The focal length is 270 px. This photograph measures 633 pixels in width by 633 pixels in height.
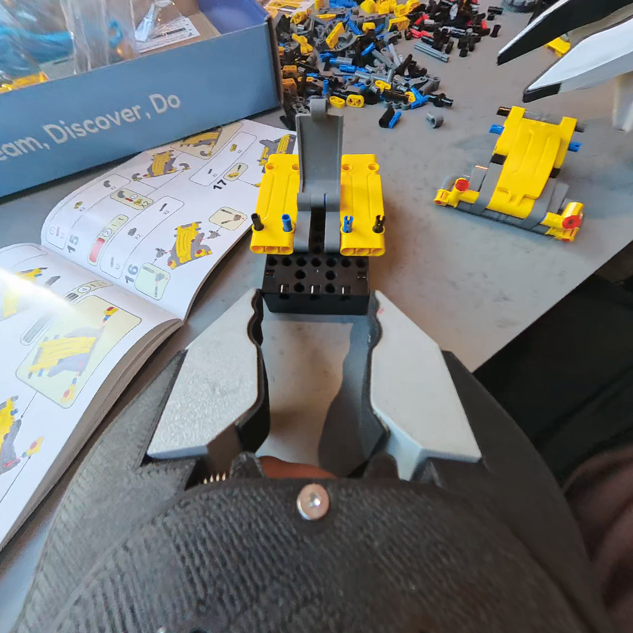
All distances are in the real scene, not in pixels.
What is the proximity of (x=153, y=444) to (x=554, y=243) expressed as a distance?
0.776 feet

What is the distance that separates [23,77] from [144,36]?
0.15 m

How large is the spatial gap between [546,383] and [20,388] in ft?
1.15

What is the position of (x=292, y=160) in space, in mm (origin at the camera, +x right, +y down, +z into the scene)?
(-15, -99, 167)

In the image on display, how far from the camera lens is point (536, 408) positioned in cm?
22.0

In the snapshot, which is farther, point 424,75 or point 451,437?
point 424,75

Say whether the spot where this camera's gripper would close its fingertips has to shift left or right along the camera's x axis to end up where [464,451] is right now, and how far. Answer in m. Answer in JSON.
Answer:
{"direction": "right", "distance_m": 0.035}

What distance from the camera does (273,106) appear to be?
0.24 metres

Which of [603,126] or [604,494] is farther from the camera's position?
[603,126]

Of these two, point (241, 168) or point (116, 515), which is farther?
point (241, 168)

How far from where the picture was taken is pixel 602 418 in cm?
20.3

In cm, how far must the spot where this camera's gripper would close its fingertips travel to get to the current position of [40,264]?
16.9

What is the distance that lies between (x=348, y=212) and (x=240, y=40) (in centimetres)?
16.5

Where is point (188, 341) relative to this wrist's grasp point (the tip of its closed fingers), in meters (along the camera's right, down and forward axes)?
(-0.074, 0.029, 0.002)

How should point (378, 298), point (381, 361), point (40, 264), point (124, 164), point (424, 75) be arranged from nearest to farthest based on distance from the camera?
1. point (381, 361)
2. point (378, 298)
3. point (40, 264)
4. point (124, 164)
5. point (424, 75)

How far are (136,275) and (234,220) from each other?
0.07 meters

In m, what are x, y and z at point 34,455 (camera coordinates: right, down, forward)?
(-0.126, 0.062, 0.119)

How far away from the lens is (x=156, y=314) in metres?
0.15

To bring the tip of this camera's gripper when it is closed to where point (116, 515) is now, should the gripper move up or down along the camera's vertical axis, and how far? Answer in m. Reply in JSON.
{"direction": "down", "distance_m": 0.053}

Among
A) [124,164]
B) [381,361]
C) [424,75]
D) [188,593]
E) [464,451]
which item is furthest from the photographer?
[424,75]

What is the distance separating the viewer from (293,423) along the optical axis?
0.14m

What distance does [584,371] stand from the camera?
218 millimetres

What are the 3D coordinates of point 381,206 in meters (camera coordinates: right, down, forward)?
(0.037, -0.062, 0.149)

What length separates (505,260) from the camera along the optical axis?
0.17m

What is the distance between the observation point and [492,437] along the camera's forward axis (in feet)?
0.21

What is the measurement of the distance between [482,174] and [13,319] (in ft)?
0.96

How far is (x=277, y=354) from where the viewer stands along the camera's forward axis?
15.0 centimetres
